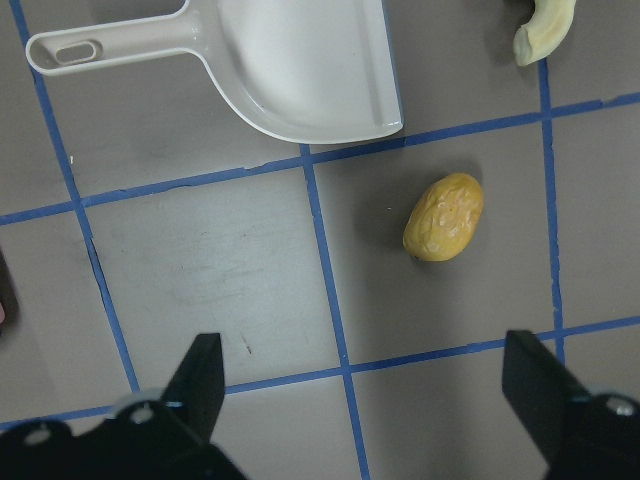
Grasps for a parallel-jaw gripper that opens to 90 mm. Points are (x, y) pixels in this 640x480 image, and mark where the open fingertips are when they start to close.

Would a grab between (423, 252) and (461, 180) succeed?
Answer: No

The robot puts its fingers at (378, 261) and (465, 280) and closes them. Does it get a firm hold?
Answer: No

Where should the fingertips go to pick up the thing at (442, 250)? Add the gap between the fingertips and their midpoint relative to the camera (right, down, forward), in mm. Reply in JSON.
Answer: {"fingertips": [[405, 201], [478, 232]], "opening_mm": 78, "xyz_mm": [114, -22, 450]}

